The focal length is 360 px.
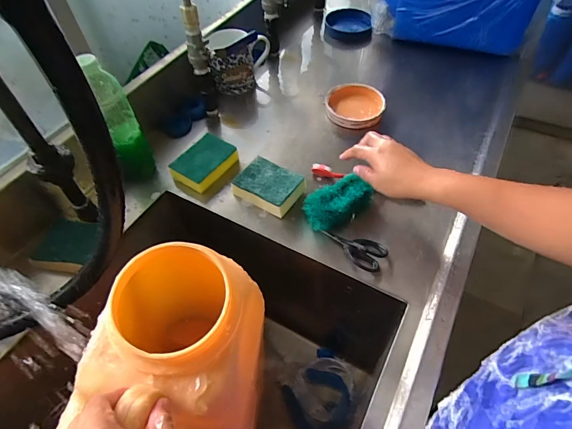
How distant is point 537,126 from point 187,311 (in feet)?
6.521

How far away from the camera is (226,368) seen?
0.331m

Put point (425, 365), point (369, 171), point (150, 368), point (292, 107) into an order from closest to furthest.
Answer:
point (150, 368) < point (425, 365) < point (369, 171) < point (292, 107)

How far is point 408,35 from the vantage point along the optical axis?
84.1 centimetres

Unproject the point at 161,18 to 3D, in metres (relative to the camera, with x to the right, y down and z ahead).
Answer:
(-0.253, -0.397, 0.734)

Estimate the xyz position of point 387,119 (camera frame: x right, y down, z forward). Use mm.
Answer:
(198, -187, 710)

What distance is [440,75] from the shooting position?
31.16 inches

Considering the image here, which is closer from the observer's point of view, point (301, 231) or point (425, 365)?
point (425, 365)

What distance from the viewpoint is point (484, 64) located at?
0.802m

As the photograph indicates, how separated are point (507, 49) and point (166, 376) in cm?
90.6

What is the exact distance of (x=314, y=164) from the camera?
623 millimetres

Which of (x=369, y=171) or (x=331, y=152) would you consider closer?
(x=369, y=171)

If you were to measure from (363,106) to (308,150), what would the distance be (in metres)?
0.161

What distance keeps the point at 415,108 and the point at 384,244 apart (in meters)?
0.345

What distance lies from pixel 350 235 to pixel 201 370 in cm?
30.4

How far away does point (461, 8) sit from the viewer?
0.754 metres

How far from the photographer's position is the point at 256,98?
828mm

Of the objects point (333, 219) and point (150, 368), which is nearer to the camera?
point (150, 368)

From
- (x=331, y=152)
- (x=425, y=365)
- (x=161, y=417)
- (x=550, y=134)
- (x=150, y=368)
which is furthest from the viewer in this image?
(x=550, y=134)

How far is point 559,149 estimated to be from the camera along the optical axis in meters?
1.757

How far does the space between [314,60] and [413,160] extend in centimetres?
70.4

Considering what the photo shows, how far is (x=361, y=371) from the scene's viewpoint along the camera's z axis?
2.415 ft

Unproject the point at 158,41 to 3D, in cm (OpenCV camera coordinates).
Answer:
(-26.1, -35.4, 74.0)
